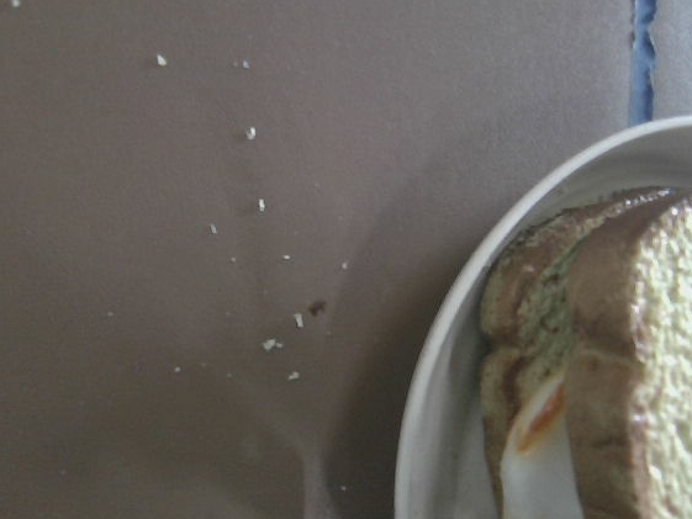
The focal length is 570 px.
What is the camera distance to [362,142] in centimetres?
15.4

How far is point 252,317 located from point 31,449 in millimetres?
59

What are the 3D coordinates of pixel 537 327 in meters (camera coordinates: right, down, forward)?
(0.047, 0.017, 0.141)

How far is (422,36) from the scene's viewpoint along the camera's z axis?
158 millimetres

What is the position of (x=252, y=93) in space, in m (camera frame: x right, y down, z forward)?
(-0.024, -0.042, 0.145)

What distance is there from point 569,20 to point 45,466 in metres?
0.187

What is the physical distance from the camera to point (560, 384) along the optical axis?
12.9cm

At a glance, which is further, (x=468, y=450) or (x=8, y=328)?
(x=468, y=450)

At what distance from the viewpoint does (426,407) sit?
15.8cm

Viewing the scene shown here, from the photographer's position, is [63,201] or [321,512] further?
[321,512]

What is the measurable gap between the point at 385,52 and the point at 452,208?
0.047 meters

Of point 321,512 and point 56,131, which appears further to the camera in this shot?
point 321,512

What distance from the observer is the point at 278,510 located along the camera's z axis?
0.154 meters

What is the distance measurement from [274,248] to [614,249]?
81 mm

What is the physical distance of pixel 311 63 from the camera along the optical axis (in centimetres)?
14.9

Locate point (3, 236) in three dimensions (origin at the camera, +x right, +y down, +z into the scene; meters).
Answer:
(-0.078, -0.005, 0.131)

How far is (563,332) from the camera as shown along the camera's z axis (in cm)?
13.5

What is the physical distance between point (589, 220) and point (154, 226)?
0.110 metres

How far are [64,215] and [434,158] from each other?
9.6cm

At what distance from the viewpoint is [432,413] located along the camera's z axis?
0.521ft

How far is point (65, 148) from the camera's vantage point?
0.134 meters
